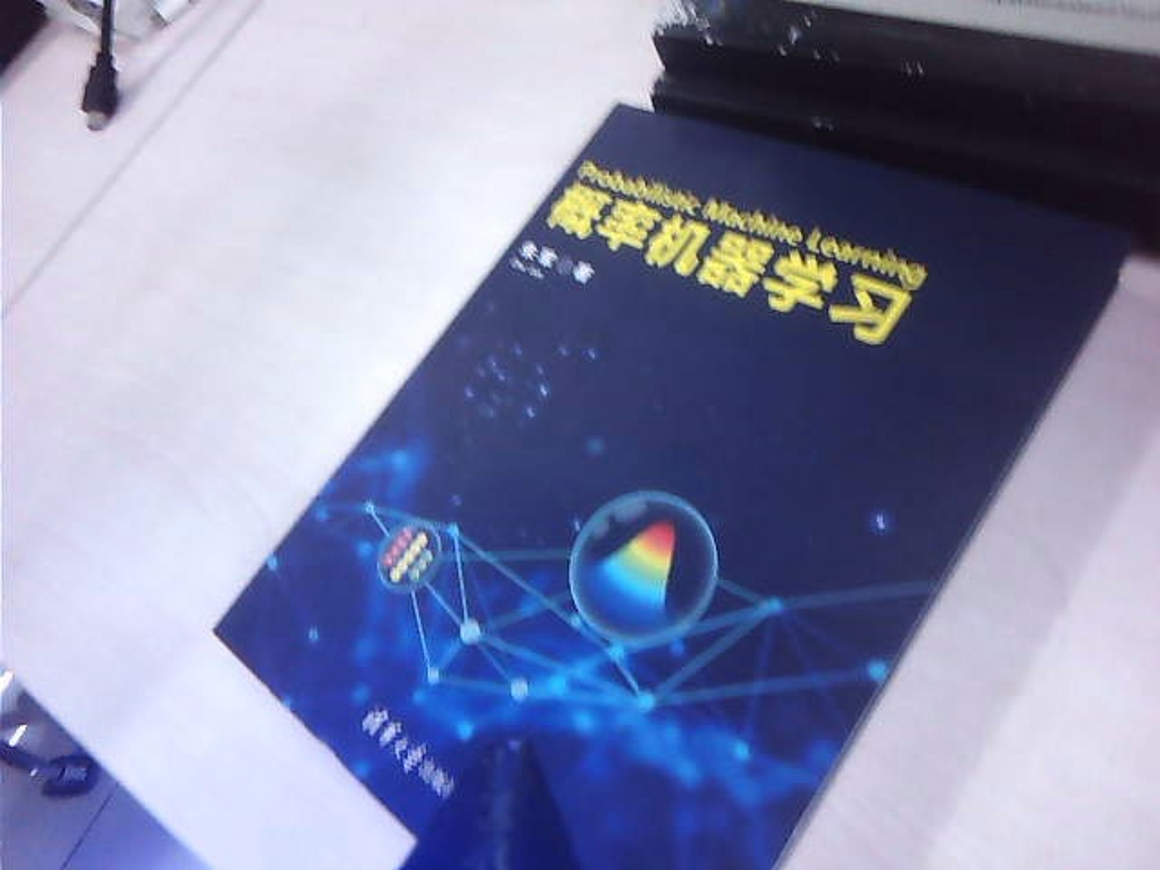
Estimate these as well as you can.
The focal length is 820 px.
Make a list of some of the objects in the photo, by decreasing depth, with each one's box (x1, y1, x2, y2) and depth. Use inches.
black cable connector: [0, 741, 100, 798], 44.9 in
black cable connector: [82, 0, 120, 130], 20.0 in
dark blue book: [218, 109, 1126, 870], 10.0 in

